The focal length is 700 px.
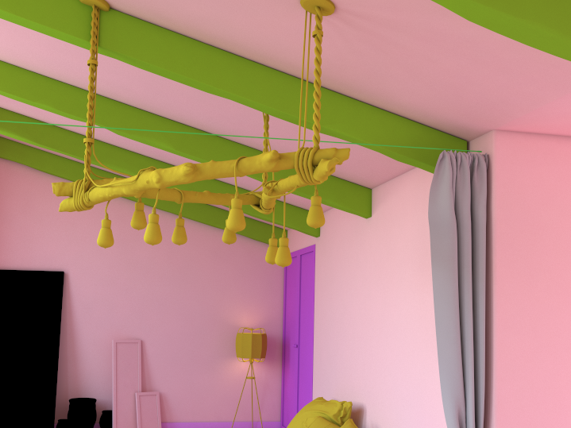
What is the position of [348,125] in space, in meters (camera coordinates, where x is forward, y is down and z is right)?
(4.92, -0.61, 0.43)

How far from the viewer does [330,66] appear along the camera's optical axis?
4.56 meters

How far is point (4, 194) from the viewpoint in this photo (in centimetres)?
974

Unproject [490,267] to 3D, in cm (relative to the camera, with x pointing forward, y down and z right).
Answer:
(472, 36, 137)

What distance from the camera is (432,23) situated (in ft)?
12.2

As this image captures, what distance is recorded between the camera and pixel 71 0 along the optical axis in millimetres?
4590

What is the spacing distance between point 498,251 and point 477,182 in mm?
487

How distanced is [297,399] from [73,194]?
5.81 meters

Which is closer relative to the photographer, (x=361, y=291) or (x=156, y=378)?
(x=361, y=291)

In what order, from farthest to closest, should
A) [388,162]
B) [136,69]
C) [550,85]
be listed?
[388,162], [136,69], [550,85]

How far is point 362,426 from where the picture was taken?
6.88 metres

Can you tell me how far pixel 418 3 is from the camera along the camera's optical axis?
3.57m

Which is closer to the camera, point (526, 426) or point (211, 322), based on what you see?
point (526, 426)

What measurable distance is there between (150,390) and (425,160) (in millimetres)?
6303

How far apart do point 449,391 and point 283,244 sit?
5.07 feet

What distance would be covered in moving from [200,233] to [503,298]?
6.26 metres

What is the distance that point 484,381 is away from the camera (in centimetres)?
456

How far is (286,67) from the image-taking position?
4768mm

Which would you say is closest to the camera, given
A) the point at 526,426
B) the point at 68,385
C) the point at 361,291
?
the point at 526,426

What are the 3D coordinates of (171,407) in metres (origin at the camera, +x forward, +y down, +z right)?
(9.85, 2.75, -1.63)

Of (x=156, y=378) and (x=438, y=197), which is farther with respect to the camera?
(x=156, y=378)

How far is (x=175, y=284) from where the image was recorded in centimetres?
1011

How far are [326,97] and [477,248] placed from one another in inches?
57.0
